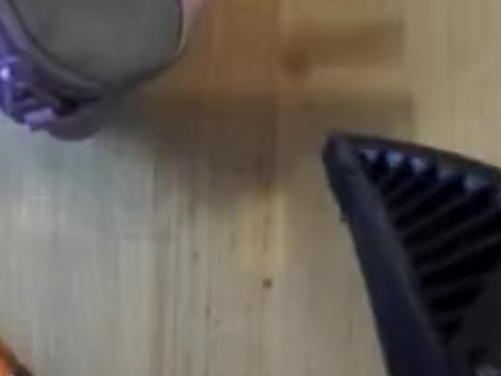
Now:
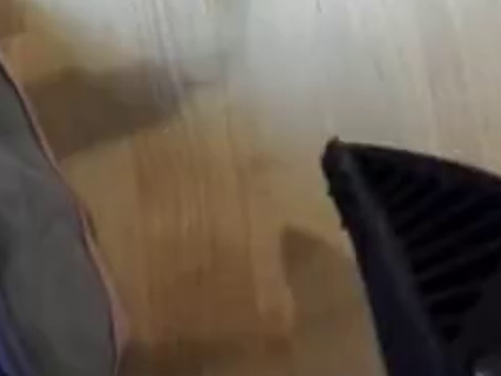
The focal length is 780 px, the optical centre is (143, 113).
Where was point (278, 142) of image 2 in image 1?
out of view
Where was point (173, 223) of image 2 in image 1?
out of view
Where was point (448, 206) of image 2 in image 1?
on the gripper
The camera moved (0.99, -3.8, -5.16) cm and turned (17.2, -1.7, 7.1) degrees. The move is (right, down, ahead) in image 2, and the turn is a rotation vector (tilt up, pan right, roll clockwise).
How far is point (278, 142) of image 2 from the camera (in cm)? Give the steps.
Same point in image 1: out of view, so can't triangulate
Depth by eye ≈ 34.9 cm
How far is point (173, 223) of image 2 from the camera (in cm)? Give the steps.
Same point in image 1: out of view, so can't triangulate
Depth by eye ≈ 34.2 cm
